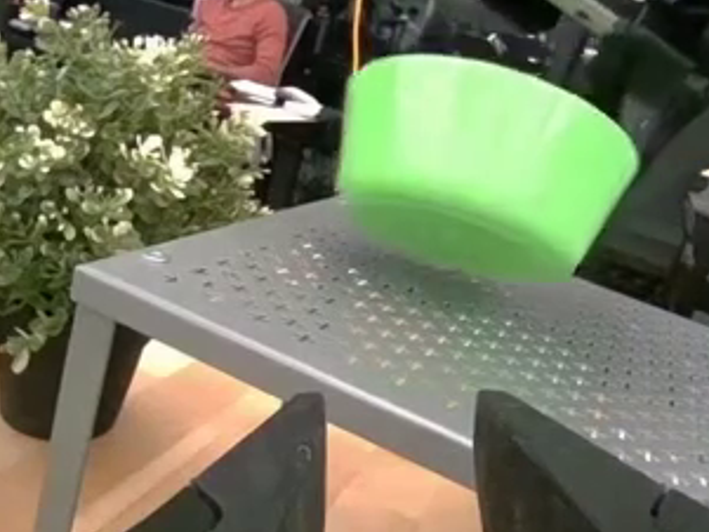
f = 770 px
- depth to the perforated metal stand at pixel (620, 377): 28.0 centimeters.
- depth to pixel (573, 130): 26.7 centimeters.
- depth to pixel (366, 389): 21.1 centimeters.
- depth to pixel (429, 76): 26.4 centimeters.
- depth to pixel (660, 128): 32.8 centimeters.
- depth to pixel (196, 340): 22.2 centimeters.
